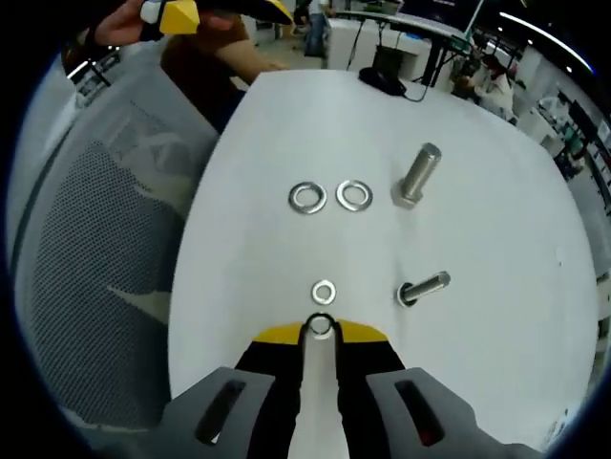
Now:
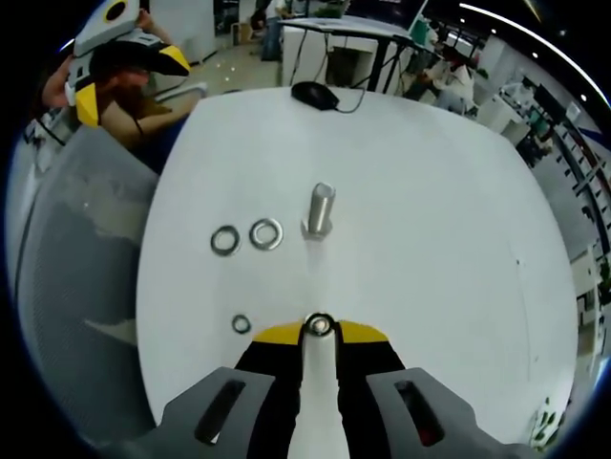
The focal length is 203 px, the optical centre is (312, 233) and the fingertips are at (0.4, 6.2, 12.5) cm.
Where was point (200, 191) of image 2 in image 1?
[274, 147]
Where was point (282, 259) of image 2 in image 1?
[371, 224]
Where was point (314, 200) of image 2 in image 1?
[420, 157]
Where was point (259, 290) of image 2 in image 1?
[346, 254]
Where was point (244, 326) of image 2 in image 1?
[327, 296]
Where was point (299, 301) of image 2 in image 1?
[390, 270]
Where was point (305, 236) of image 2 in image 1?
[394, 202]
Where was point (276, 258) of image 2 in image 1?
[365, 222]
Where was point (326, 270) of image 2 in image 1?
[417, 239]
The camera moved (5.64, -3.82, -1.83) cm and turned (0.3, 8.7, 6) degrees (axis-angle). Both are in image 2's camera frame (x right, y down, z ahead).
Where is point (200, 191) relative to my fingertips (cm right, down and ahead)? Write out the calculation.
Same point in image 1: (274, 147)
Lens distortion: noticeable, but triangulation still works here
Without the rotation = (274, 147) rotated by (-0.3, -8.7, -6) degrees = (232, 151)
Shift in y = 151 − 191 = -40 px
Pixels from centre = 151 − 233 = -82 px
Depth = (focal length × move down − pixels from centre × move ahead) ÷ shift = (203 × (-3.82) − (-82) × (-1.83)) ÷ (-40) = (-775.46 − 150.06) ÷ (-40) = -925.52 ÷ (-40) = 23.1 cm
Right of the camera ≈ -14.7 cm
Down from the camera ≈ -5.4 cm
From the fingertips = (right, down, depth) − fingertips = (-14.7, -5.4, 23.1) − (0.4, 6.2, 12.5) = (-15.1, -11.6, 10.6) cm
Between the fingers? no
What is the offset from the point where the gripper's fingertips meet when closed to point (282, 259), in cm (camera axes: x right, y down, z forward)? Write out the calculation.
Same point in image 1: (371, 224)
Lens distortion: small
Without the rotation = (371, 224) rotated by (-0.3, -8.7, -6) degrees = (338, 221)
Shift in x = 338 − 282 = 56 px
Pixels from centre = 338 − 312 = 26 px
Depth = (focal length × move right − pixels from centre × move ahead) ÷ shift = (203 × 5.64 − 26 × (-1.83)) ÷ 56 = (1144.92 − (-47.58)) ÷ 56 = 1192.5 ÷ 56 = 21.3 cm
Right of the camera ≈ -3.3 cm
Down from the camera ≈ 2.8 cm
From the fingertips = (right, down, depth) − fingertips = (-3.3, 2.8, 21.3) − (0.4, 6.2, 12.5) = (-3.7, -3.4, 8.8) cm
Between the fingers? no
